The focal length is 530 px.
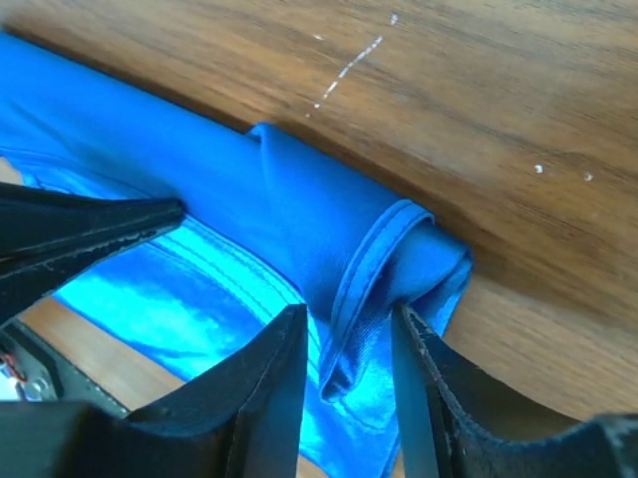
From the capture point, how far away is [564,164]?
0.410 feet

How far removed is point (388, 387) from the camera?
187 mm

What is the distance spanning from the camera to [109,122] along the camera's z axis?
204 mm

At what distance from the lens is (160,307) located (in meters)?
0.278

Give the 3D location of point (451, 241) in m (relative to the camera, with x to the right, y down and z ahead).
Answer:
(0.037, 0.001, 0.146)

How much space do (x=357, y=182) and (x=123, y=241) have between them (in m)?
0.100

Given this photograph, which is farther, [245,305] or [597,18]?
[245,305]

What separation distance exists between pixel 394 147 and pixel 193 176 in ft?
0.264

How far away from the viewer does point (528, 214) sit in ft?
0.450

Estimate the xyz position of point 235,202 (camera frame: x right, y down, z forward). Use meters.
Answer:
(-0.030, -0.013, 0.191)

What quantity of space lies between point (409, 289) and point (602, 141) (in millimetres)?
62

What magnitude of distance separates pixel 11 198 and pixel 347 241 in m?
0.145

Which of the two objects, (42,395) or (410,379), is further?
(42,395)

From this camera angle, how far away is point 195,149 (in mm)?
187

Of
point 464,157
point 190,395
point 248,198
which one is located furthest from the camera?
point 248,198

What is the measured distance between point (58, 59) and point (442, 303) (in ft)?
0.580

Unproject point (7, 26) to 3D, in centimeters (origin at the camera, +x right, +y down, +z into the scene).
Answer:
(-13.8, -9.4, 24.2)

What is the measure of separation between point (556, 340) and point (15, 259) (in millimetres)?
171

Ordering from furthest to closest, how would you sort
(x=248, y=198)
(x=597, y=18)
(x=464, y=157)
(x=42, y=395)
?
(x=42, y=395) → (x=248, y=198) → (x=464, y=157) → (x=597, y=18)

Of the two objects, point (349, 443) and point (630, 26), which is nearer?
point (630, 26)

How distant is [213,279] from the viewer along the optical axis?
237 mm

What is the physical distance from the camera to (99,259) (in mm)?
198

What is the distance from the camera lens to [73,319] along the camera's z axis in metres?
0.390
